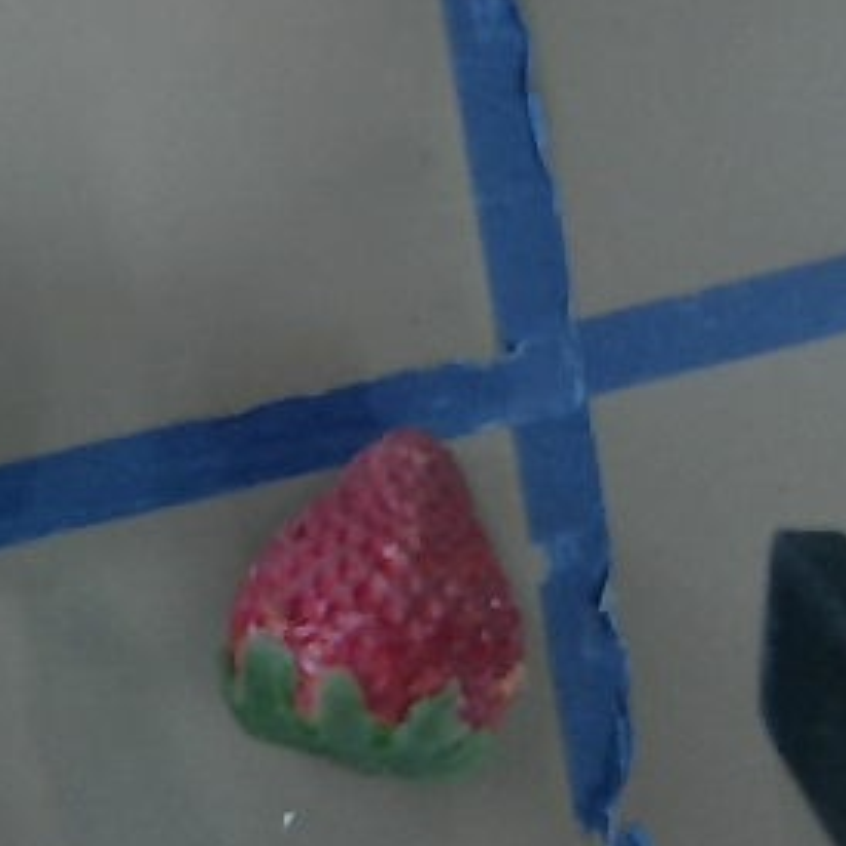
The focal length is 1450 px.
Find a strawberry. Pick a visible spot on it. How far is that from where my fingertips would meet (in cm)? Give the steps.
Where the fingertips would meet: at (363, 587), depth: about 15.9 cm
Strawberry: at (375, 628), depth: about 14.5 cm
Ahead = object depth - fingertip depth = 14.5 - 15.9 = -1.4 cm
Right of the fingertips: about 0.0 cm
Down from the fingertips: about 0.1 cm
Distance = sqrt(ahead^2 + right^2 + down^2) = sqrt((-1.4)^2 + 0.0^2 + 0.1^2) = 1.4 cm
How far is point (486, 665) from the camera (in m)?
0.15
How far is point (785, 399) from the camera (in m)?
0.18
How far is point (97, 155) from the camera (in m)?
0.16
